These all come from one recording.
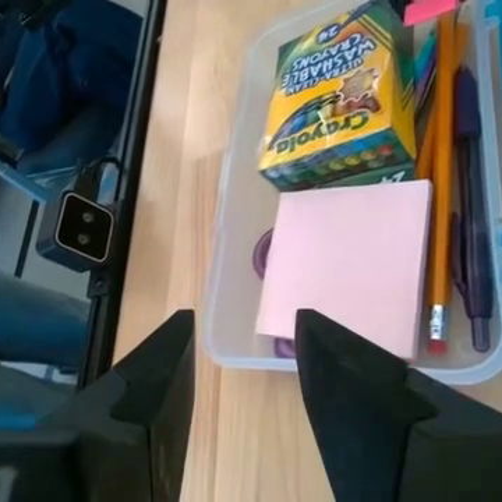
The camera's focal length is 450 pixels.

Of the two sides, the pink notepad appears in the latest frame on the right.
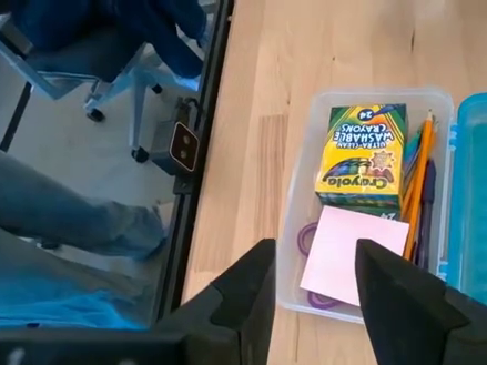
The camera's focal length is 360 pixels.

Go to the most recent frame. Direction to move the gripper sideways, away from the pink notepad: left.
